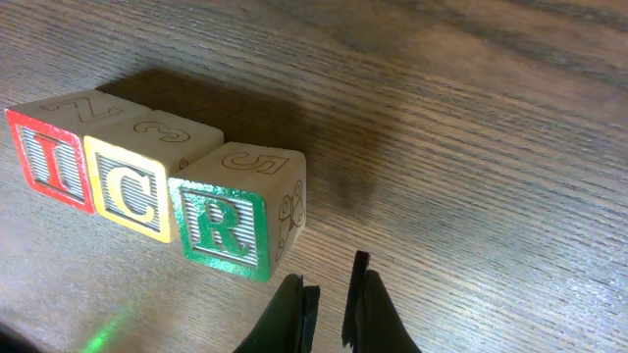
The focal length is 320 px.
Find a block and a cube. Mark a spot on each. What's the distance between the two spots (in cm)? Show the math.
Block: at (238, 190), depth ≈ 8.1 cm
Cube: at (140, 150), depth ≈ 9.0 cm
Offset across the image ≈ 3.2 cm
Depth offset = 9.0 - 8.1 = 0.9 cm
Total distance = √(offset across the image² + depth offset²) = √(3.2² + 0.9²) = 3.3 cm
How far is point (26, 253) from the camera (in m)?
0.201
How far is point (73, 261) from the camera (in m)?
0.186
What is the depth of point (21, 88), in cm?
13.6
